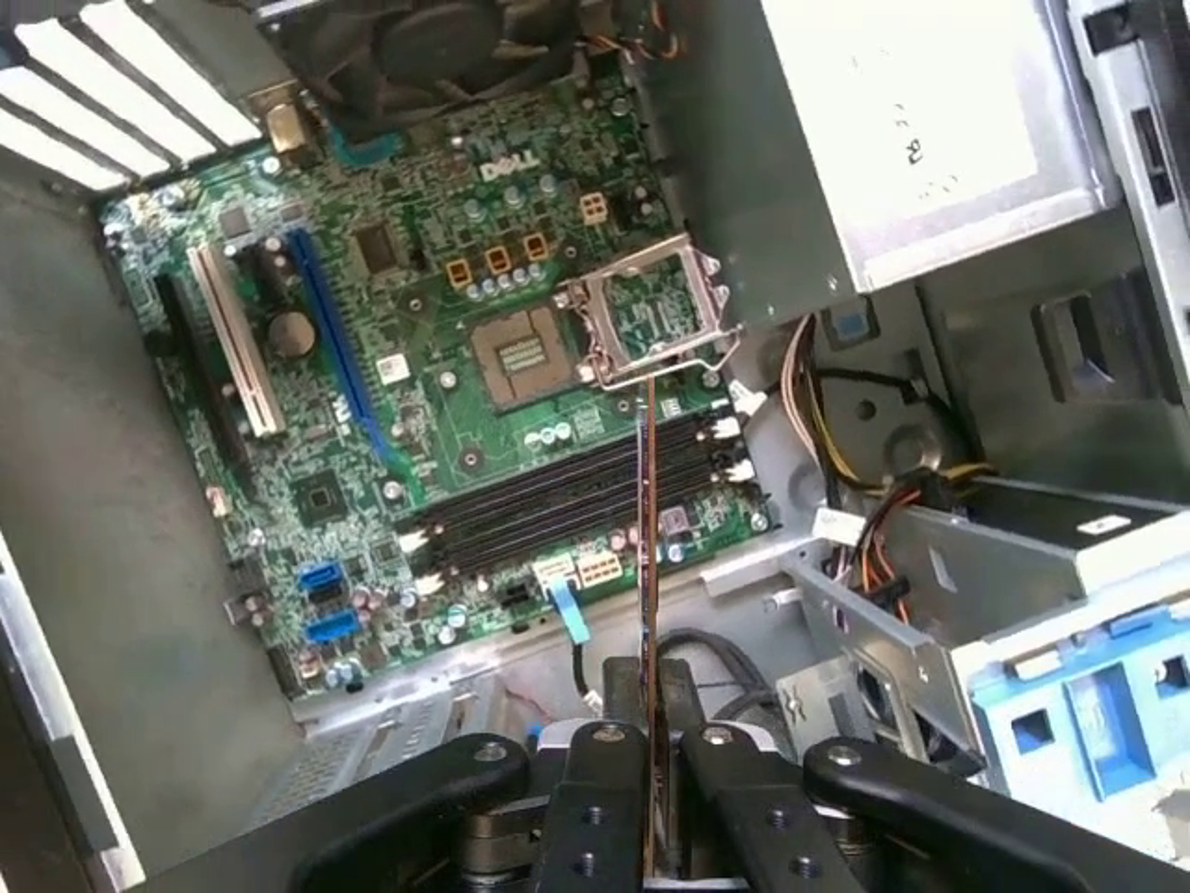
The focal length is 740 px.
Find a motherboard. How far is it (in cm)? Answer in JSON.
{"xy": [406, 330], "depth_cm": 33.8}
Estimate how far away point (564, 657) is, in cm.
36.7
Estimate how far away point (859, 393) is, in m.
0.36
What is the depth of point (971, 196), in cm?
20.5
